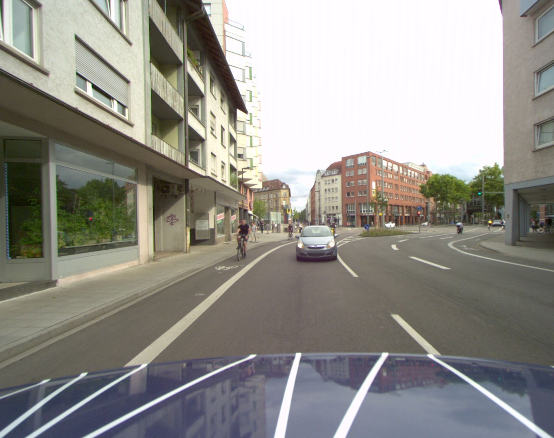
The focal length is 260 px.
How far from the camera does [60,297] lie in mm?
6016

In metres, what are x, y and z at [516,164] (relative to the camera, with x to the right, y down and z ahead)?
(14.01, -3.19, 13.85)

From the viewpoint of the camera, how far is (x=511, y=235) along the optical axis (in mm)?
14125

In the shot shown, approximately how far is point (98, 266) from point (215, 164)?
12430mm

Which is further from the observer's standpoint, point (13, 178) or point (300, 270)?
point (13, 178)

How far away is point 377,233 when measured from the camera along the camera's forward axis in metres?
27.0

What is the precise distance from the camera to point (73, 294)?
20.6 feet

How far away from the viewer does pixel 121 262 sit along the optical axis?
342 inches

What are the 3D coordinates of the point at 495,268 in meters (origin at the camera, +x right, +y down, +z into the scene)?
(7.48, 1.69, 8.08)

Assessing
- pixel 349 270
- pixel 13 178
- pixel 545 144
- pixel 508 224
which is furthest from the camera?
pixel 508 224

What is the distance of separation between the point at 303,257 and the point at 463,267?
18.8 ft

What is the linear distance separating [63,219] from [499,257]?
623 inches

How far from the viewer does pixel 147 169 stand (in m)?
10.2

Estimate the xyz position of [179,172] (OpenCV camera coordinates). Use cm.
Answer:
(-401, -195, 1124)

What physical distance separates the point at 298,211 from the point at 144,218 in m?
63.5

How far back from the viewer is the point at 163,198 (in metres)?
13.2

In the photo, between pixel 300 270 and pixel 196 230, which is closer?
pixel 300 270

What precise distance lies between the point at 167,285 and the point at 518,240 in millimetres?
22830

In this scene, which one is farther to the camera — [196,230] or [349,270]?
[196,230]

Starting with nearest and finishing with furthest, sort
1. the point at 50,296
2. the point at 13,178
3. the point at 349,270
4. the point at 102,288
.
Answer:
the point at 50,296 → the point at 102,288 → the point at 349,270 → the point at 13,178

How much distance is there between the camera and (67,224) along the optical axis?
696 cm

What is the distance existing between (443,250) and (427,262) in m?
5.10

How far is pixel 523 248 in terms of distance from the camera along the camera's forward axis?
12817 mm
